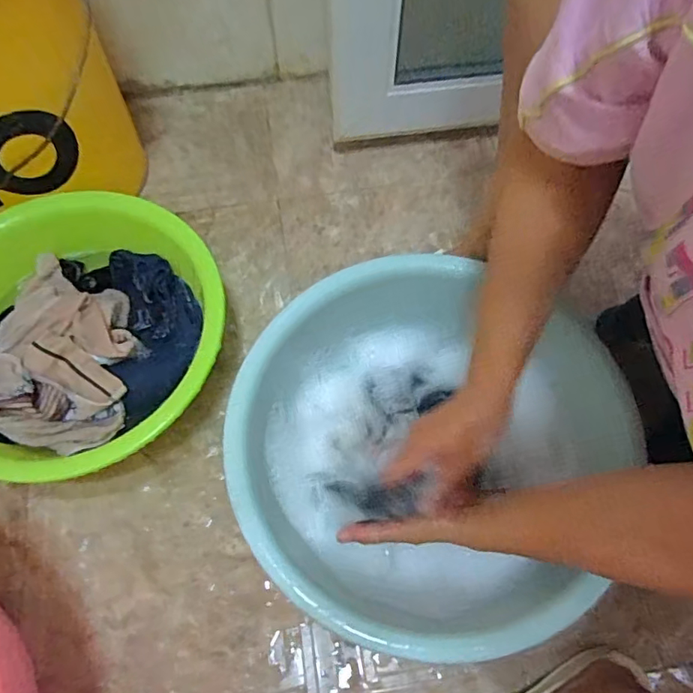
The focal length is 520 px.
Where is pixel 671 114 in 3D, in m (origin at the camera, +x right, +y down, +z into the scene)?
(0.158, -0.111, 0.265)

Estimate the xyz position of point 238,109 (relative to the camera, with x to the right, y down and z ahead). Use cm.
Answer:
(-16.0, -34.8, 80.7)

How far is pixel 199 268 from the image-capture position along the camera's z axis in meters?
0.582

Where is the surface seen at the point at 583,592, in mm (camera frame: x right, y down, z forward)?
(197, 205, 415)

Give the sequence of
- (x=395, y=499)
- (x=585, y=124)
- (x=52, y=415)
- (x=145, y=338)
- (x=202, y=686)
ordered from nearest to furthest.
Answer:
(x=585, y=124)
(x=395, y=499)
(x=202, y=686)
(x=52, y=415)
(x=145, y=338)

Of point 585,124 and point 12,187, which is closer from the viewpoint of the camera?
point 585,124

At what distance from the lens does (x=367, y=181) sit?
76.5cm

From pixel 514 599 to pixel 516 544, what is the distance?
0.079 meters

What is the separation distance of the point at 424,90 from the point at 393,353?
355mm

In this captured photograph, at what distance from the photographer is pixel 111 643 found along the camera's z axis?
0.500 metres

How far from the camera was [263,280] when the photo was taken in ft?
2.253

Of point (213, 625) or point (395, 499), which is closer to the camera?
point (395, 499)

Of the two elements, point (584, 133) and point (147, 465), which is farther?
point (147, 465)

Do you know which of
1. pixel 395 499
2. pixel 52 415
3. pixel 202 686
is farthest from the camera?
pixel 52 415

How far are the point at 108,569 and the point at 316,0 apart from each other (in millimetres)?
770

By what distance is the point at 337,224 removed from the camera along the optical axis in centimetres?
73.5

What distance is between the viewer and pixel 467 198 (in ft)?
2.461

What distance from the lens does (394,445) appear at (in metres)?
0.537

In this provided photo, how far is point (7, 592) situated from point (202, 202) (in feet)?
1.734

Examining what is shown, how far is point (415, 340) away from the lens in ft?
2.005

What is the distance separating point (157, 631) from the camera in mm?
507

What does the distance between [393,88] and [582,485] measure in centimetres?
54.9

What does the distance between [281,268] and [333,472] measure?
28.6 centimetres
